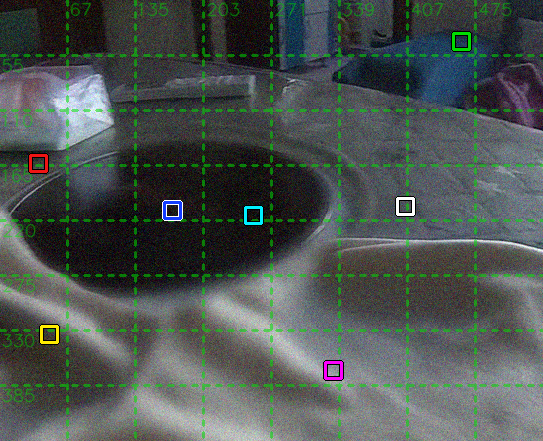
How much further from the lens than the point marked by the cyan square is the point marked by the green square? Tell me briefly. Just about 1.290m.
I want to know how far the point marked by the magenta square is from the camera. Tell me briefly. Estimated at 0.248m.
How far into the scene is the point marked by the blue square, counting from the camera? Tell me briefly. It's roughly 0.418m from the lens.
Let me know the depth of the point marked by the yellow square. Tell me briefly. I'd say 0.261m.
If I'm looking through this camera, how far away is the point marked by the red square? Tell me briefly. The depth is 0.515m.
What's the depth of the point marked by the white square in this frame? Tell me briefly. Maybe 0.406m.
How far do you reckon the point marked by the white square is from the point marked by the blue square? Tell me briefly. About 0.161m, straight-line.
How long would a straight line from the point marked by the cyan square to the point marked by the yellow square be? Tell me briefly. approx 0.179m
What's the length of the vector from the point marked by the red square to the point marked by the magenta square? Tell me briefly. Roughly 0.377m.
